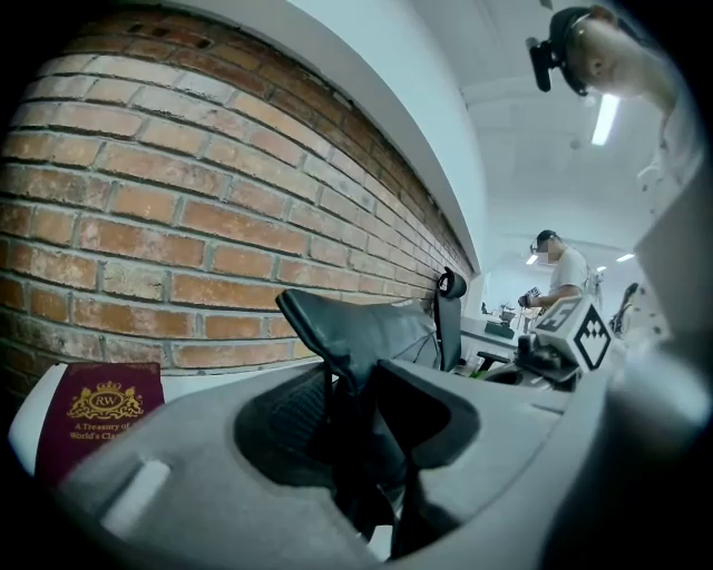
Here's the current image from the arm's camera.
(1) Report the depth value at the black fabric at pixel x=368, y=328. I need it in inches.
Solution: 5.3in
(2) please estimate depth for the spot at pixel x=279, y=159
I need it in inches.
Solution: 10.5in
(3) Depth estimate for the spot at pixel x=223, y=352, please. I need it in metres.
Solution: 0.251m
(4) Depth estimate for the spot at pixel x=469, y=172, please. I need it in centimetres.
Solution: 82.1cm
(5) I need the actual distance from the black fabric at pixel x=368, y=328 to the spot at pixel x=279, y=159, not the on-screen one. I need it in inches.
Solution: 13.7in
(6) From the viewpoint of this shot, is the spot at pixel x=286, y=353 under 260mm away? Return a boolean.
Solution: false
